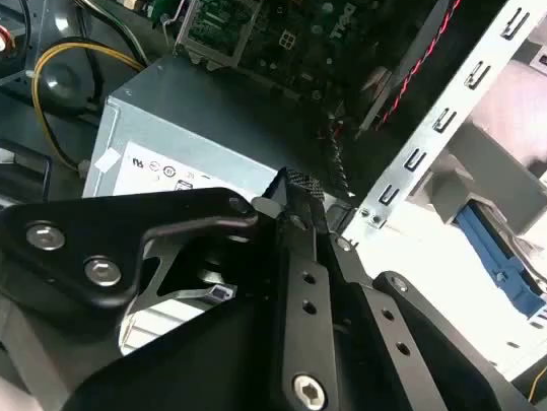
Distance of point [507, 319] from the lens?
about 484mm
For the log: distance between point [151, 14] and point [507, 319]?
about 504mm
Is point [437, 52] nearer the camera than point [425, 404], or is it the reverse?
point [425, 404]
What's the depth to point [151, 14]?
about 304mm
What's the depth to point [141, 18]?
about 315mm
